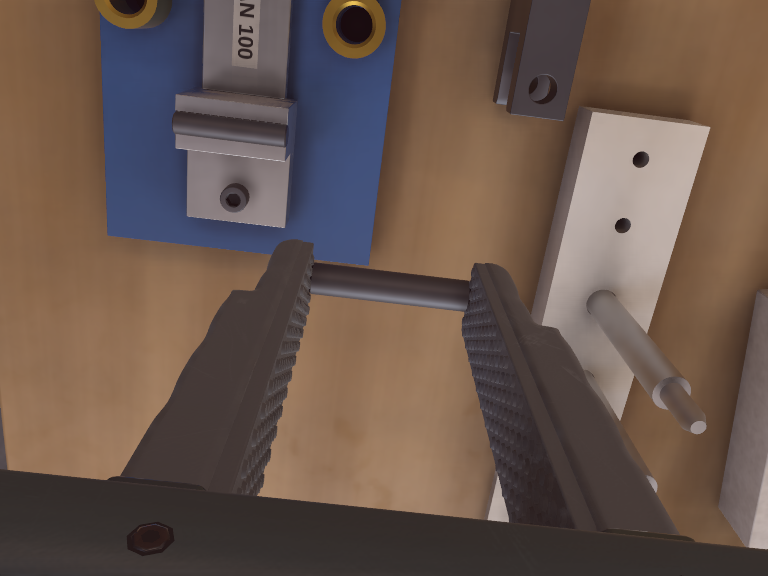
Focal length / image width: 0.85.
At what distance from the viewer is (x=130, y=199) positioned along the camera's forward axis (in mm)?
341

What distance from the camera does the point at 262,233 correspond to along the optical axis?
1.142ft

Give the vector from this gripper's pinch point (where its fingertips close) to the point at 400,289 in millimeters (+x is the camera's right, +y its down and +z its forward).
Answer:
(3, 1, -7)

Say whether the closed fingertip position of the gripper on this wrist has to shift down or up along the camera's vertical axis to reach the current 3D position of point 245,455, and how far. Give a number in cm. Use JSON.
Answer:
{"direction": "down", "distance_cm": 2.7}

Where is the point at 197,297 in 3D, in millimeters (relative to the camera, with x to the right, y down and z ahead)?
(-110, 6, 385)

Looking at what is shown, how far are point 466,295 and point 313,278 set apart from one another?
47mm

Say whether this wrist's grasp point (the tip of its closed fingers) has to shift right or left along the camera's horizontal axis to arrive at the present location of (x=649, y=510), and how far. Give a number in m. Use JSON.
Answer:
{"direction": "right", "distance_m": 0.039}

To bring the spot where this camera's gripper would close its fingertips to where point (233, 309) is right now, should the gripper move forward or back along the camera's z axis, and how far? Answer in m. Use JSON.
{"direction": "back", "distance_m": 0.060}

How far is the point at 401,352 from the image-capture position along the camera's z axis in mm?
399

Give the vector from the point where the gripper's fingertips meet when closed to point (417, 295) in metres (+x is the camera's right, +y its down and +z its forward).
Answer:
(0.009, 0.003, -0.006)

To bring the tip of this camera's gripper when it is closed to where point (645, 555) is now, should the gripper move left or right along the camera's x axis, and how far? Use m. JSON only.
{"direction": "right", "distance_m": 0.029}

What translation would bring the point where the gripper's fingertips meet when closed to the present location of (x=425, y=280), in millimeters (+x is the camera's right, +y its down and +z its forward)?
(11, -2, -5)

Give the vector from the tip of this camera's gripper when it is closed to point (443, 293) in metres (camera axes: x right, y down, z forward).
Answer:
(0.017, 0.002, -0.006)

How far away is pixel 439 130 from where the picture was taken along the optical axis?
1.145 ft

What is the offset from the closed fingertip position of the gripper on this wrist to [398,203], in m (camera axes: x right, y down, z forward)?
(0.006, -0.047, 0.156)

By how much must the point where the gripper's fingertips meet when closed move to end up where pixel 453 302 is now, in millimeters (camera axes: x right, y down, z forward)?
(20, 5, -5)

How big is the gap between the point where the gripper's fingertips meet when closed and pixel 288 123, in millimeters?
124

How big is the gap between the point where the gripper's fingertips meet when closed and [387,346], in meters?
0.193
